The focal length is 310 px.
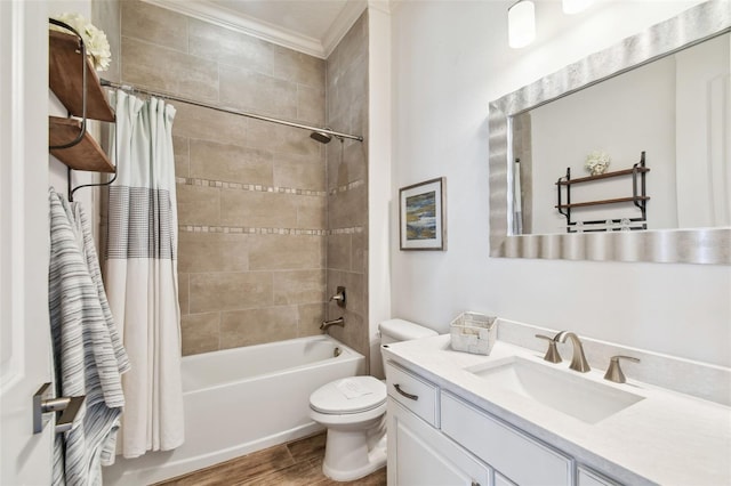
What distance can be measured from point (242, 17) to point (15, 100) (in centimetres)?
246

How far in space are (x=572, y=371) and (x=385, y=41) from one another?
2302 millimetres

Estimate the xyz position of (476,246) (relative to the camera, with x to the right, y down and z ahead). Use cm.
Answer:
(56, 2, 155)

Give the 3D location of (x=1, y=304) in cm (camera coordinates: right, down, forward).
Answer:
(-53, 9, 46)

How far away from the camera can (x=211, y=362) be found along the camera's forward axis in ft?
7.39

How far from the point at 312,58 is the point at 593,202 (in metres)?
2.56

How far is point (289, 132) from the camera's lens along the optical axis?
261 cm

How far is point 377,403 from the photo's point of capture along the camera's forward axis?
1646 mm

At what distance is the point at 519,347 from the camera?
1315mm

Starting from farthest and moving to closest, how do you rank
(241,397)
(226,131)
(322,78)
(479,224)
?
(322,78)
(226,131)
(241,397)
(479,224)

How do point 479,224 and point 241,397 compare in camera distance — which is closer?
point 479,224

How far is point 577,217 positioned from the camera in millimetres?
1154

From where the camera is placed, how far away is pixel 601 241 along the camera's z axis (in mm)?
1066

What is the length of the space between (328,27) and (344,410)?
2781 mm

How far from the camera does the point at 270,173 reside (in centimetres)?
253

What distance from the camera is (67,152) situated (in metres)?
1.02

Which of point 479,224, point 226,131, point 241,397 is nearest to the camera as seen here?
point 479,224

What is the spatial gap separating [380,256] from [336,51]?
70.9 inches

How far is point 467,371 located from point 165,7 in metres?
2.98

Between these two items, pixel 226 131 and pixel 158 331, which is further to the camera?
pixel 226 131

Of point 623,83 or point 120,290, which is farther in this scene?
point 120,290

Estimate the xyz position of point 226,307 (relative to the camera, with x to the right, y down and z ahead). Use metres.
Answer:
(-1.06, 0.49, 2.36)

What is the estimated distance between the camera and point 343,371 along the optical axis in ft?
7.02
